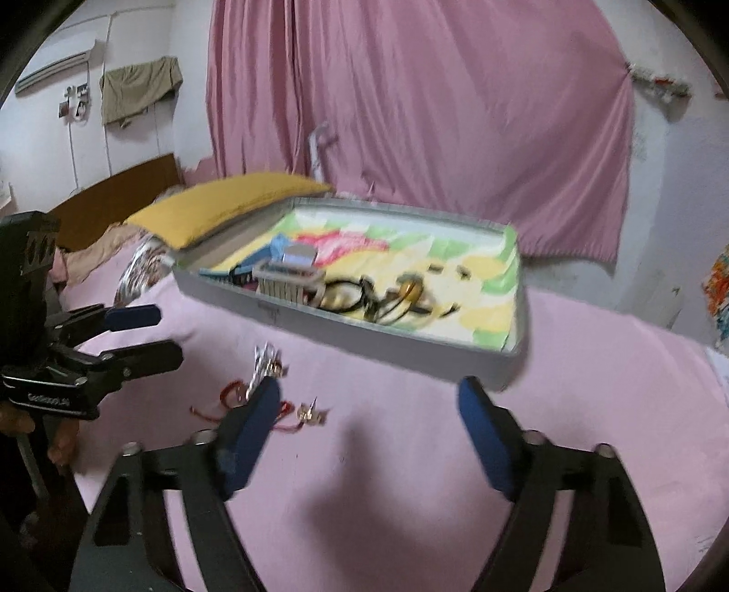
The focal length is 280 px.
Question: Estimate the camera's range to the spot at pixel 444,188.
[A] 85.1cm
[B] 120.7cm
[C] 60.0cm
Answer: [B]

Question: Need the closer of the spot at pixel 166,317 and the spot at pixel 524,121 to the camera.
[A] the spot at pixel 524,121
[B] the spot at pixel 166,317
Answer: [B]

Question: How much distance lies between the spot at pixel 200,109 and the spot at pixel 212,444, point to point?
[A] 163.9cm
[B] 253.3cm
[C] 68.6cm
[D] 106.0cm
Answer: [B]

Question: Can you tell how far the spot at pixel 273,490 is from the camera?
[A] 12.6cm
[B] 22.6cm
[C] 7.0cm
Answer: [A]

Question: The spot at pixel 200,109 or the spot at pixel 267,252, farther from camera?
[A] the spot at pixel 267,252
[B] the spot at pixel 200,109
Answer: [B]

Question: Report the depth value at the spot at pixel 212,444.
[A] 13.7cm
[B] 6.5cm
[C] 4.5cm
[D] 9.5cm
Answer: [B]

